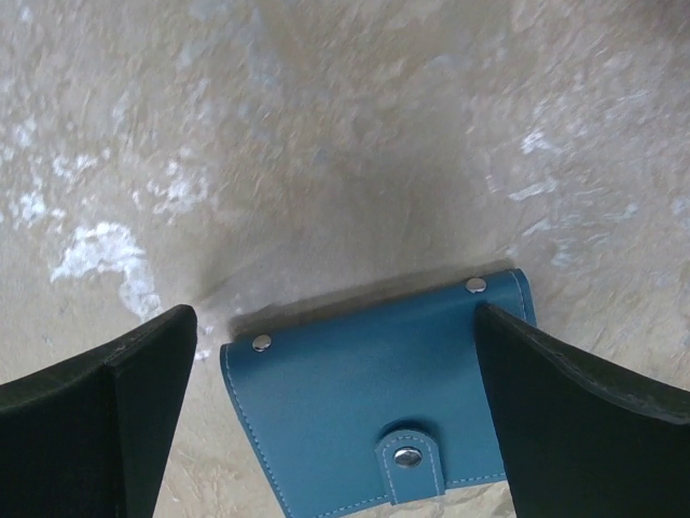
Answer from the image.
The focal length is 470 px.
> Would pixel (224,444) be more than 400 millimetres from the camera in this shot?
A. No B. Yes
A.
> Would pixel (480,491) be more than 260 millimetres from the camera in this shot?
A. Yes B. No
B.
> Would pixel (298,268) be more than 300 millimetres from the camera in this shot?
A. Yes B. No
B.
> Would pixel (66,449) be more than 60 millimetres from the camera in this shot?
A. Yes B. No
A.
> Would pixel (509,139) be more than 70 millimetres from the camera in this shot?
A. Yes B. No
A.
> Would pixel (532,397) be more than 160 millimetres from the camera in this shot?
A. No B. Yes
A.
